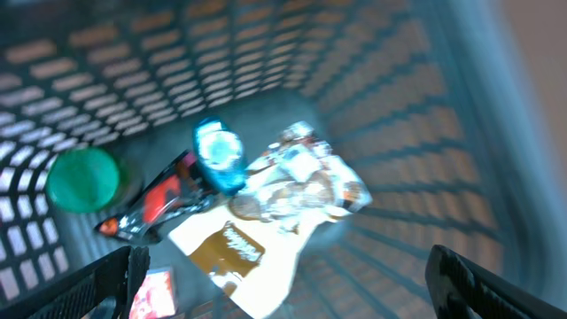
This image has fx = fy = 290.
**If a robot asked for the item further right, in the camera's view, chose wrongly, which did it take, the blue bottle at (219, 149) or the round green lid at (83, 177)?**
The round green lid

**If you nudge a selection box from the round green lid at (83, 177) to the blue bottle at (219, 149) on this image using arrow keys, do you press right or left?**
Right

